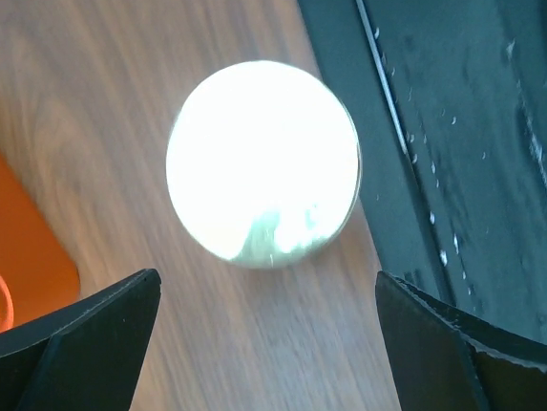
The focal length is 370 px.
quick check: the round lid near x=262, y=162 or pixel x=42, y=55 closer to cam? The round lid near x=262, y=162
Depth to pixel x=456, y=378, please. 7.8 cm
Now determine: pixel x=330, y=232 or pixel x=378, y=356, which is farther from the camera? Pixel x=378, y=356
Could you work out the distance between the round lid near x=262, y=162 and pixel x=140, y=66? 13.6 cm
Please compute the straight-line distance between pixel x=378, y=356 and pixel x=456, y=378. 15.2 cm
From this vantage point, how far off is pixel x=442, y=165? 20.3 cm
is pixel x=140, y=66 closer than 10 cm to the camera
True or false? False
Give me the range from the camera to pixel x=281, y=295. 22.7 cm
